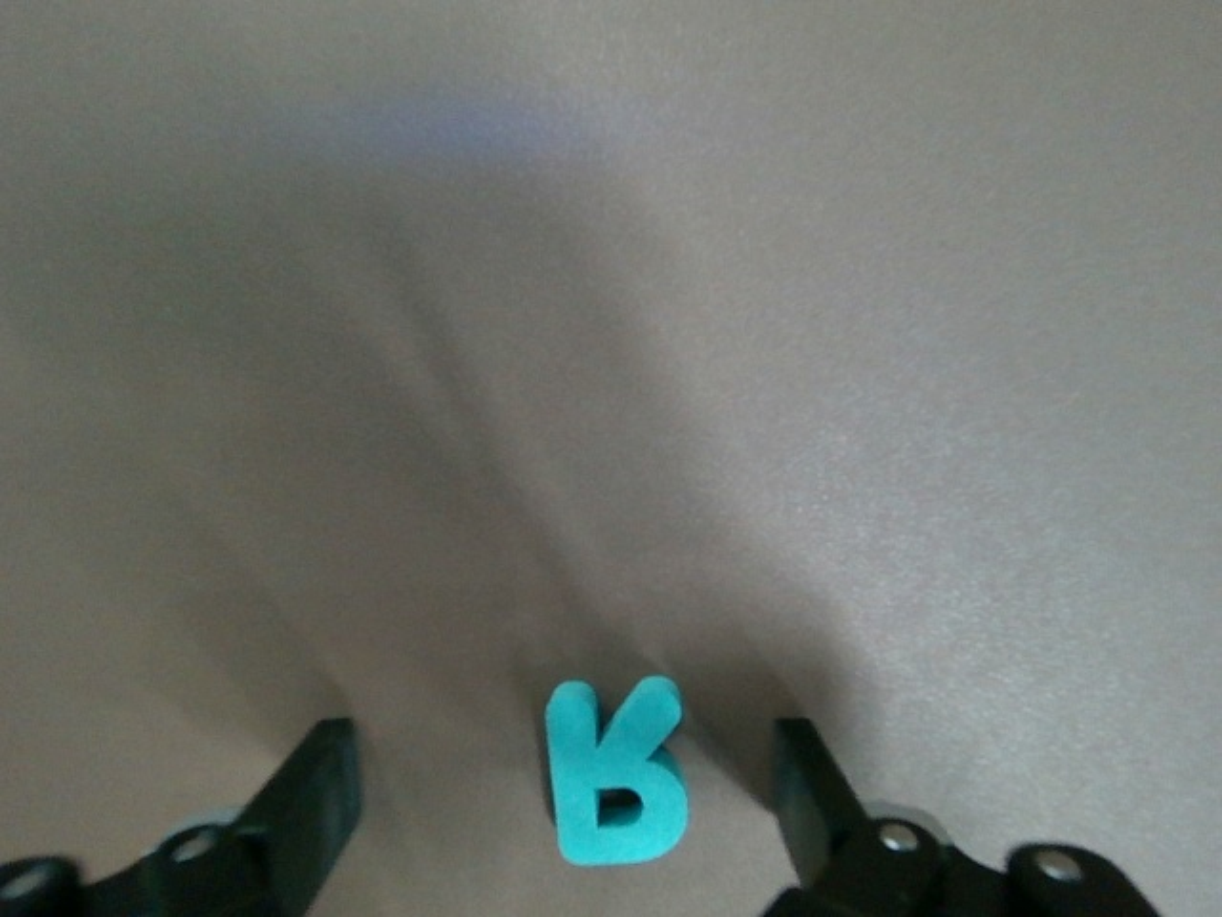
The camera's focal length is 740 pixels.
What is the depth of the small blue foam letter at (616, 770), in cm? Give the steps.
Physical span ≈ 2.9 cm
Opposite edges: (613, 714), (622, 863)
Span in pixels = sqrt((622 - 613)^2 + (863 - 714)^2) = 149 px
Distance from the camera = focal length * physical span / span in pixels = 740 * 2.9 / 149 = 14.4 cm
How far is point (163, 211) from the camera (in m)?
0.143
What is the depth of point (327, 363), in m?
0.144
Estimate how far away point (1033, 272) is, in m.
0.137
